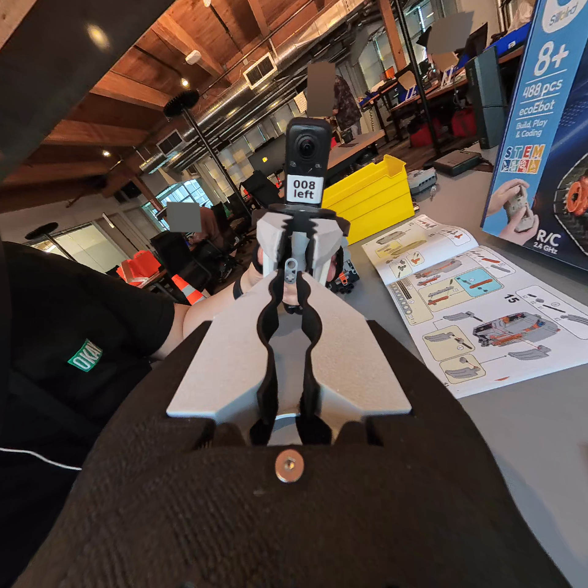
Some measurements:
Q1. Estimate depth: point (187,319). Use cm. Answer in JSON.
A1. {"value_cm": 44.2}

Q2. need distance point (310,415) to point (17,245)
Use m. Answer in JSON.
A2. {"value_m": 0.412}

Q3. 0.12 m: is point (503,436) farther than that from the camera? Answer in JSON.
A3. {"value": true}

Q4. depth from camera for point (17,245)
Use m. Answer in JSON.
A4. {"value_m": 0.311}

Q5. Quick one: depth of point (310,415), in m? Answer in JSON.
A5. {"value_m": 0.244}

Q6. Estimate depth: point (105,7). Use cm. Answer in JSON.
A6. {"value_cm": 212.2}

